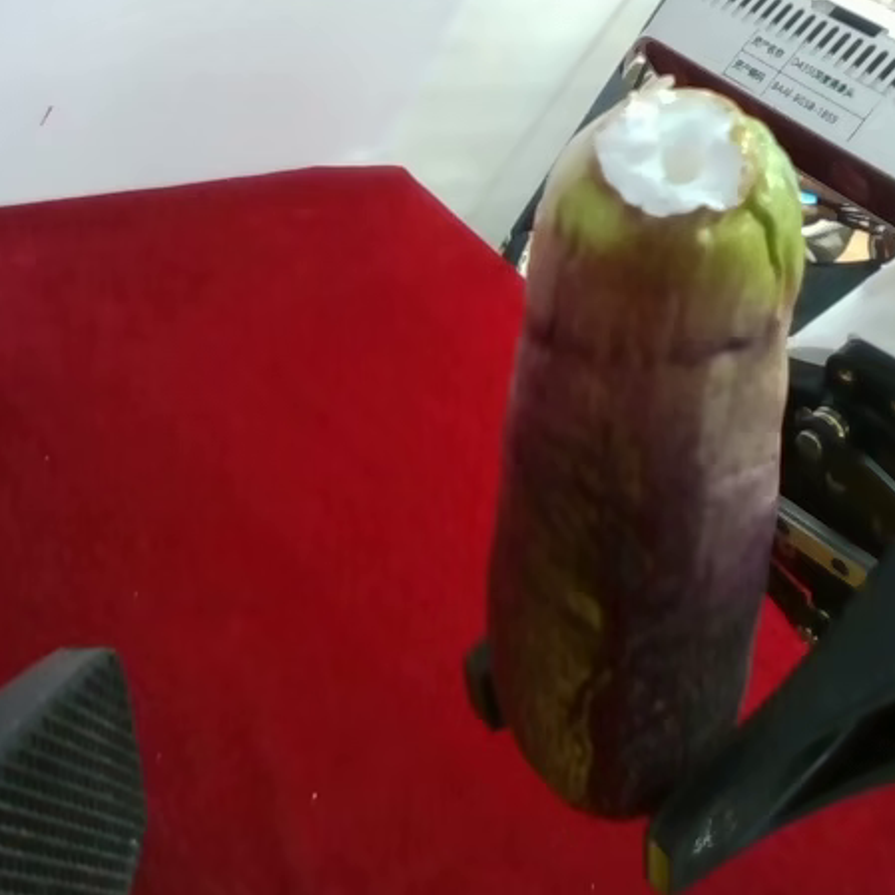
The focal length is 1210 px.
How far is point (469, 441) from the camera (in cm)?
70.7
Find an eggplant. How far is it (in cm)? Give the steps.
Pixel: (640, 441)
Edges: (504, 434), (777, 465)
Apparent span = sqrt((777 - 504)**2 + (465 - 434)**2) = 275 px
Physical span ~ 3.8 cm
Depth = focal length * physical span / apparent span = 1210 * 3.8 / 275 = 16.7 cm
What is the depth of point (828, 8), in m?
0.230
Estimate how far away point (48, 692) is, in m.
0.104
